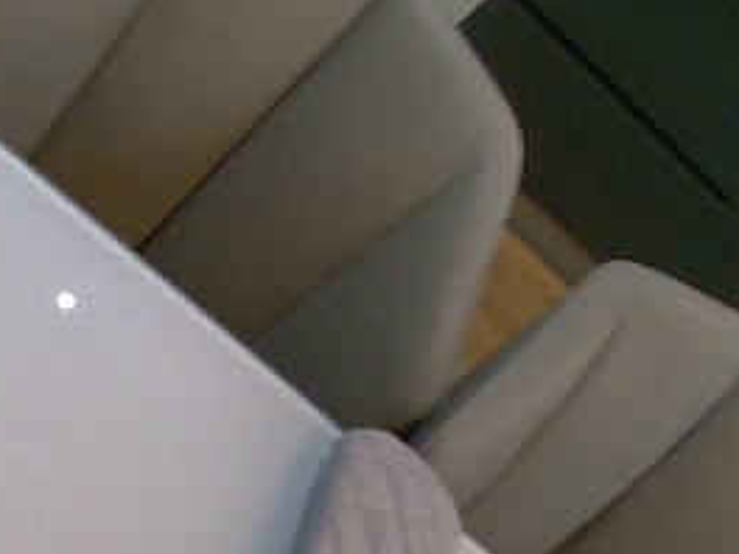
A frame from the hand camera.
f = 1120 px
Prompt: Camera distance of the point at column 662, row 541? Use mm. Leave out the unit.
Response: 1009

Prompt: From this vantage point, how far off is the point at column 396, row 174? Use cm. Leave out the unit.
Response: 88.8

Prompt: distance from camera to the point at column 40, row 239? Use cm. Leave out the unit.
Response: 64.7

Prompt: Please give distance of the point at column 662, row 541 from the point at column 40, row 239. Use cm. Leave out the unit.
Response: 62.6

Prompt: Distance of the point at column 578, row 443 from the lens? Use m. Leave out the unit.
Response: 0.951

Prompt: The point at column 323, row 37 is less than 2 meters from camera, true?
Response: yes

